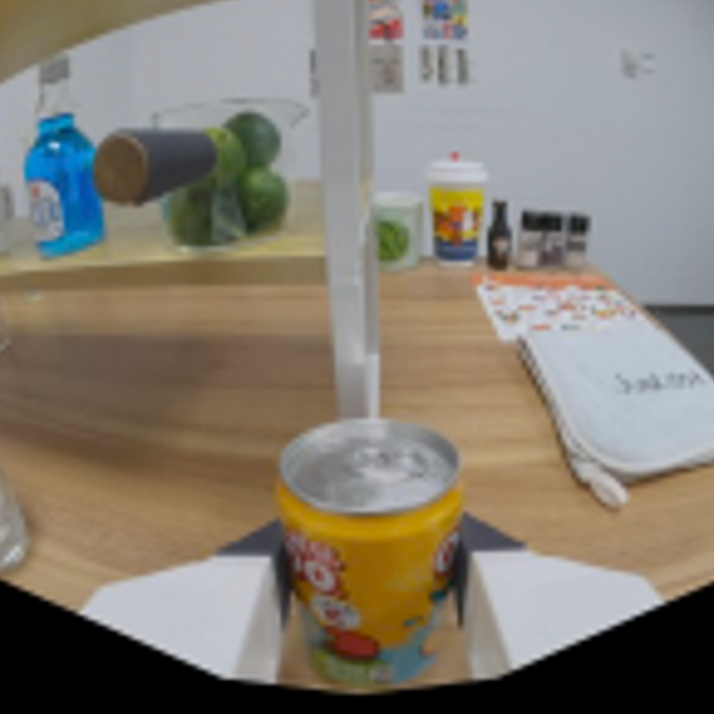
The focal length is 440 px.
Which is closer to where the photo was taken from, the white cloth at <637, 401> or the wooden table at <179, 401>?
The white cloth is nearer.
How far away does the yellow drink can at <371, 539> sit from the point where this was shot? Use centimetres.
Estimated at 9 cm.
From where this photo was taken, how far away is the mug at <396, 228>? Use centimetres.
Roughly 55 cm.
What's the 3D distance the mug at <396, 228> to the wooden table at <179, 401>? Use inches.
Close to 14 in.
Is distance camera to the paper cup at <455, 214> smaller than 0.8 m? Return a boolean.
True
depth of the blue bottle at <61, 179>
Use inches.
I'd say 6 in.
